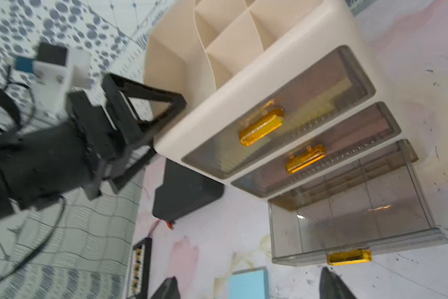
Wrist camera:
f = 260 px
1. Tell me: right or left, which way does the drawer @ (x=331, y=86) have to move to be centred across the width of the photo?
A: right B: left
B
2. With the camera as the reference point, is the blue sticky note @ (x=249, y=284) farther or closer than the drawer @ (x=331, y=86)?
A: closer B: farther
B
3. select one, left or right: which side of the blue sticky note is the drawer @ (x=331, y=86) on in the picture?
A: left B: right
B
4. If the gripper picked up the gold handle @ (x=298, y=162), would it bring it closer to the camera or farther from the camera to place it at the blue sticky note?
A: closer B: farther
B
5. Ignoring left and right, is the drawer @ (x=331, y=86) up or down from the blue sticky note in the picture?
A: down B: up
B
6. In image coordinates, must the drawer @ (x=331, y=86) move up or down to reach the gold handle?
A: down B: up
A
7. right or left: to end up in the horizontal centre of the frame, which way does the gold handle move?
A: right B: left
B
